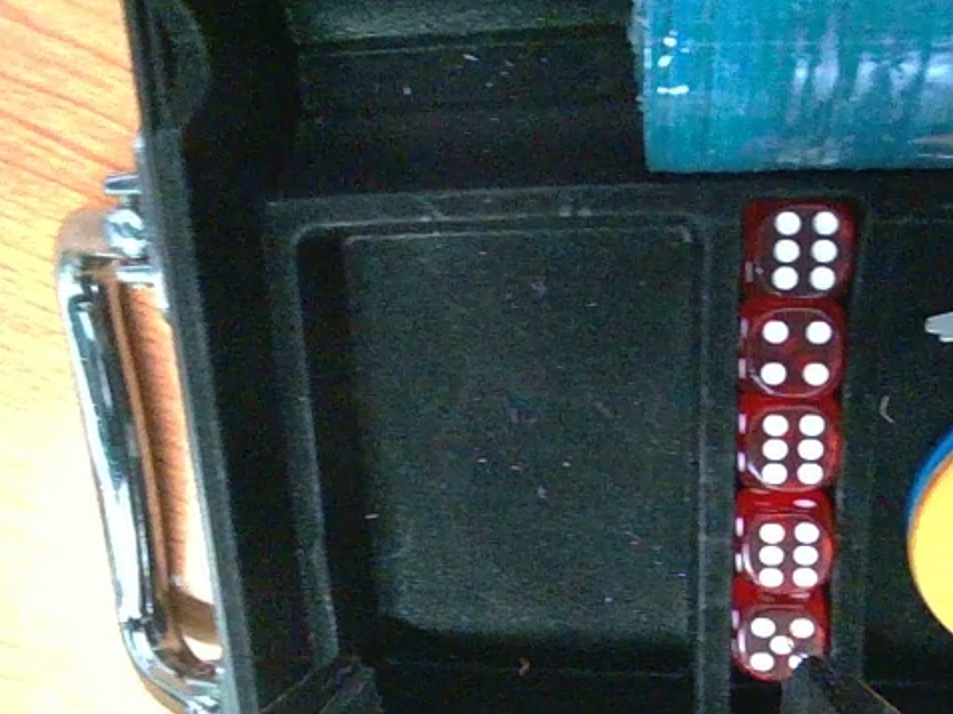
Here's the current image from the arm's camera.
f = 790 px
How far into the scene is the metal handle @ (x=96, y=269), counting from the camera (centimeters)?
Looks like 15.3 cm.
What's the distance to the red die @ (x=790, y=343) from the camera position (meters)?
Somewhere near 0.129 m.
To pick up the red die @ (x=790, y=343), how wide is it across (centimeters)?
roughly 1.7 cm
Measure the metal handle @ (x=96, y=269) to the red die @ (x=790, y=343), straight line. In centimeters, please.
Around 13.3 cm.
